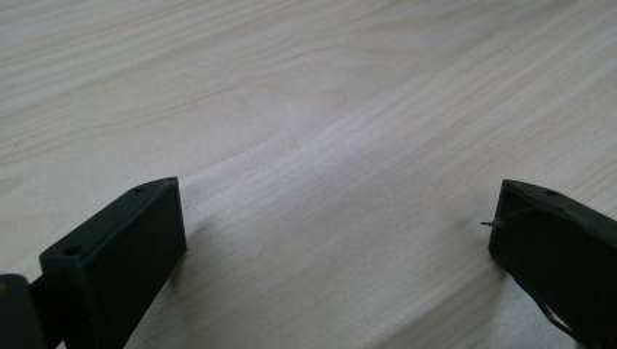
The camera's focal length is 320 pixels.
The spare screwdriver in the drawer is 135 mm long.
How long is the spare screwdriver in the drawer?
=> 135 mm
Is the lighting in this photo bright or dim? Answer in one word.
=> dim
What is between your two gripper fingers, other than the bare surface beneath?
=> nothing
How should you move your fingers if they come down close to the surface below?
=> slowly and gently
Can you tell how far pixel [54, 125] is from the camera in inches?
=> 4.7 in
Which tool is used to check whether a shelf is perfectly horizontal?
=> a spirit level
